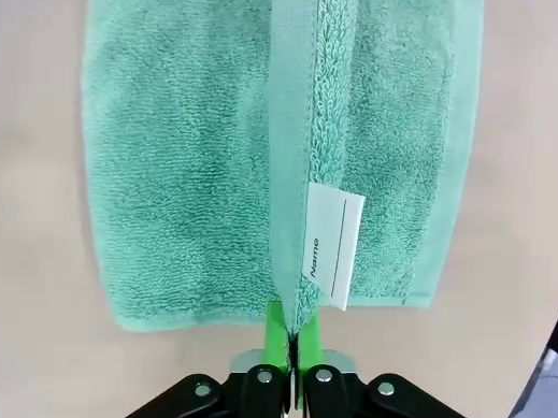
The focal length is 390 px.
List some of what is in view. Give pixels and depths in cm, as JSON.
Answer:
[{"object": "white label", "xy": [333, 245], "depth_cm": 11.8}]

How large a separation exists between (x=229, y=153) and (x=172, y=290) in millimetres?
74

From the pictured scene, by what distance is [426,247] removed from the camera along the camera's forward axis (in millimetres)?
202

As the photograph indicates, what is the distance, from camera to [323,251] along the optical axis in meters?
0.121

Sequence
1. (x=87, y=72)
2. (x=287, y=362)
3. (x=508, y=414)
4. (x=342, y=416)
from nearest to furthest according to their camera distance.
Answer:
1. (x=342, y=416)
2. (x=287, y=362)
3. (x=87, y=72)
4. (x=508, y=414)

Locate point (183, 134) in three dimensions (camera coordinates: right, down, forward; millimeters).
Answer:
(-43, -34, 170)

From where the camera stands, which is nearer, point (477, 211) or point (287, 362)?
point (287, 362)

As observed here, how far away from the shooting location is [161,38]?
158 millimetres

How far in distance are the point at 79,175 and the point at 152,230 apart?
4.7 centimetres

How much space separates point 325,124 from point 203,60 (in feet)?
0.243

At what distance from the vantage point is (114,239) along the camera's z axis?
0.179 meters

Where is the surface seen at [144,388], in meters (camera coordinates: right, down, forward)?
(-0.084, 0.111, 0.216)

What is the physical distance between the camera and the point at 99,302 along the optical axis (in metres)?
0.196

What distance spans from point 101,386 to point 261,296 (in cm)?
13.1

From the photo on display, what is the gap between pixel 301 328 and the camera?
129 mm

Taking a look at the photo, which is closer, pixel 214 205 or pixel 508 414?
pixel 214 205

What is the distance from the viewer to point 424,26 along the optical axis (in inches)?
6.57

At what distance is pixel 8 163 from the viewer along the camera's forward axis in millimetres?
168
